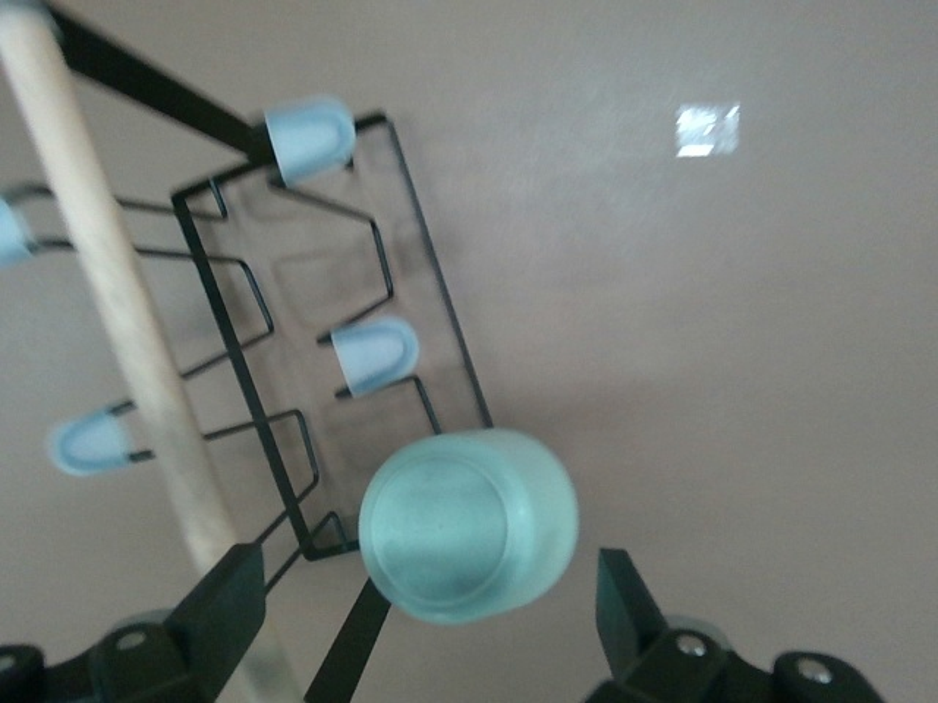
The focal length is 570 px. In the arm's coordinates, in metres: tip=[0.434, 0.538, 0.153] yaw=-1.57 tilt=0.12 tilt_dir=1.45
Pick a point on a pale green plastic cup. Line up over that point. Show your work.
Pale green plastic cup: at (471, 519)
Going straight down, the gripper lands at: (449, 523)
Offset right in the image ≈ 0.008 m
Offset up in the image ≈ 0.002 m
Image right, in the arm's axes = (cos(yaw), sin(yaw)) = (cos(-1.57), sin(-1.57)) = (0.001, -1.000)
Image up, in the arm's axes = (-sin(yaw), cos(yaw)) = (1.000, 0.001)
Move = offset right × image right + offset up × image up = 0.008 × (0.001, -1.000) + 0.002 × (1.000, 0.001) = (0.002, -0.008) m
Goal = tip + move = (0.434, 0.538) + (0.002, -0.008) = (0.436, 0.530) m
Length of the move = √(0.002² + (-0.008)²) = 0.008 m
Lined up to begin with (within 0.02 m)? 0.008 < 0.02, so yes
